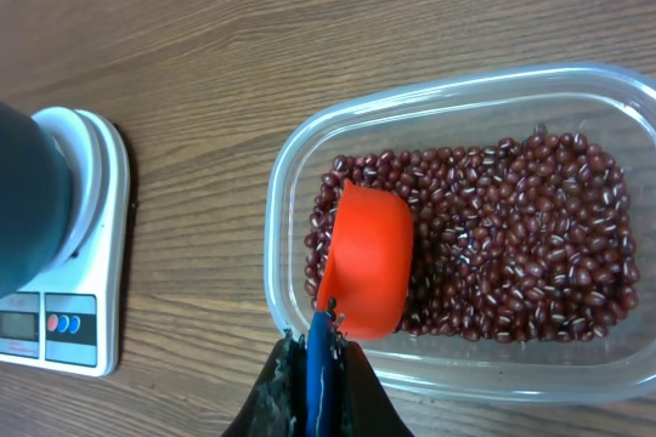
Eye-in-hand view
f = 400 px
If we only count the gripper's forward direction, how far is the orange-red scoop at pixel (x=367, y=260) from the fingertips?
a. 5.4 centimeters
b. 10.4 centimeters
a

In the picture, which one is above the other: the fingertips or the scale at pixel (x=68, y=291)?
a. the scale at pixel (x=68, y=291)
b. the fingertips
a

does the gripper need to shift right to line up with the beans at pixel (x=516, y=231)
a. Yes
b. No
a

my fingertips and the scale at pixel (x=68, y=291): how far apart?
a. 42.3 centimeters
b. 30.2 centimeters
b

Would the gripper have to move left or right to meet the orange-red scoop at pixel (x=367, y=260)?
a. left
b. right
b

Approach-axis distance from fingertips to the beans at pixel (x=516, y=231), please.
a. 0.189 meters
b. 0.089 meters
b

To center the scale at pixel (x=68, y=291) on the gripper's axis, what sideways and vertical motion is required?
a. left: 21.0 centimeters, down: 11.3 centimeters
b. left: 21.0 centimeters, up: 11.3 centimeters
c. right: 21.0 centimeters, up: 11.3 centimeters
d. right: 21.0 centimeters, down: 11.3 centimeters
a

